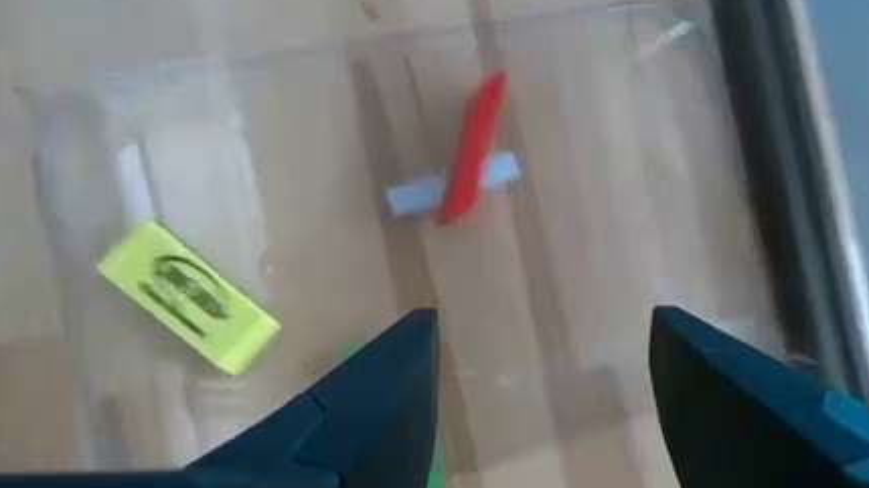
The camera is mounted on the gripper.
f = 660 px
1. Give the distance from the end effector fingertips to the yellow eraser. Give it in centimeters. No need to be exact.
13
